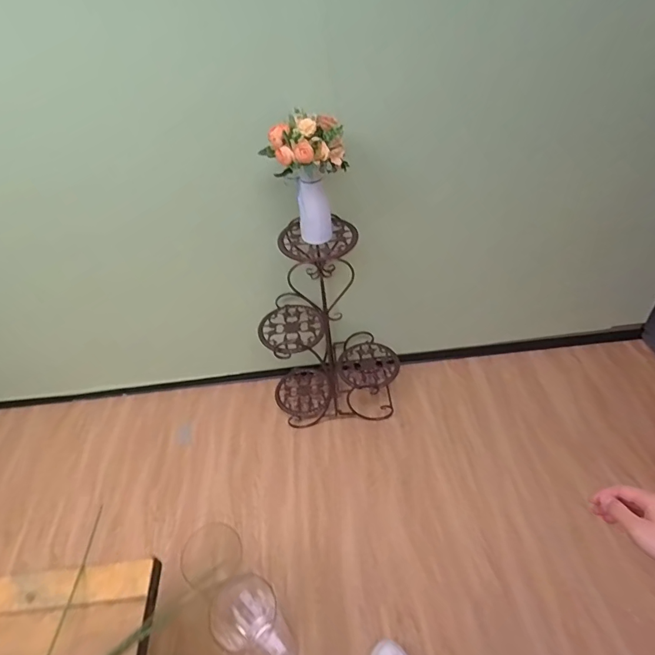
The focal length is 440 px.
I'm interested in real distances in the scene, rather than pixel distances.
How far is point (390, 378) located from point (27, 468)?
1396 millimetres

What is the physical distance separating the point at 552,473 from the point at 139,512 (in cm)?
134.2

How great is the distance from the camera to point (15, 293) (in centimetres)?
169.5

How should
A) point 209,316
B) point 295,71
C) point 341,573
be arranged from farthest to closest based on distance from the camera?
point 209,316 → point 341,573 → point 295,71

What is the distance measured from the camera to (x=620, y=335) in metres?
1.69

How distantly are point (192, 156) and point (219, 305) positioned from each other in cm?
54.6

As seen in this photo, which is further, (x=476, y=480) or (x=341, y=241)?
(x=476, y=480)

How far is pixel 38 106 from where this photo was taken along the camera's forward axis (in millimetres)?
1349

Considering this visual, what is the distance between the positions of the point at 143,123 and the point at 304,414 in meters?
1.13

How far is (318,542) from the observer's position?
139.3 centimetres

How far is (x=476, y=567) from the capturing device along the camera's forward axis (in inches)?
50.55

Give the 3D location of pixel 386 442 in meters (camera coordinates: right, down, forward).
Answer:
(0.210, 0.406, 1.573)

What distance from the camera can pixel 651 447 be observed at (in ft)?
4.52

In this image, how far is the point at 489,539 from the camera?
52.07 inches

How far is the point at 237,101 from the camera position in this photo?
1.33m

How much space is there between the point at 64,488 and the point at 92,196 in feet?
3.44

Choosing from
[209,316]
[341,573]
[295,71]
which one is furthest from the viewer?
[209,316]

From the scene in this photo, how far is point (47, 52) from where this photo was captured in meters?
1.28

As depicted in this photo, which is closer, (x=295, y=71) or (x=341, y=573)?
(x=295, y=71)

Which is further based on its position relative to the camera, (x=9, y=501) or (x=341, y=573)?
(x=9, y=501)

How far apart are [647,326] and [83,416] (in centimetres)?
217.1

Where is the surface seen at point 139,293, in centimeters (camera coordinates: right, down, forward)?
(-73.7, -13.2, 172.9)

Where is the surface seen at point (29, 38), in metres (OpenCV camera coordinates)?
(-0.838, -0.813, 1.227)
